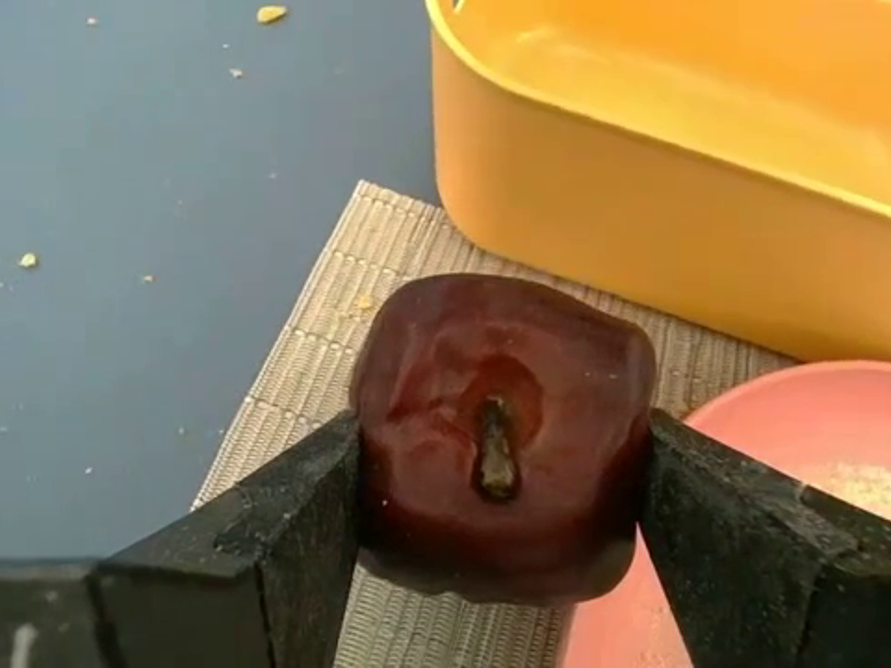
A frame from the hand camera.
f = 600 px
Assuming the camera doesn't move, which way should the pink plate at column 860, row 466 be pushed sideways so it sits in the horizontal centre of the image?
Left
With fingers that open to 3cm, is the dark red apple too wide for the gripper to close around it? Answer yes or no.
Yes
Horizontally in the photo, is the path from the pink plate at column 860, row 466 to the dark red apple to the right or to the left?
Left
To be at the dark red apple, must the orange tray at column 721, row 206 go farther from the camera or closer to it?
Closer
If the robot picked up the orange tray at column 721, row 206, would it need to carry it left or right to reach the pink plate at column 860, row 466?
Right
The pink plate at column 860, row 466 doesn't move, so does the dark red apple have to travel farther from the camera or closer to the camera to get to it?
Farther
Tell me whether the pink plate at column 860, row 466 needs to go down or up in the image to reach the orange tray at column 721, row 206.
Up
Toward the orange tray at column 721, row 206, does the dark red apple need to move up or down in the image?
Up
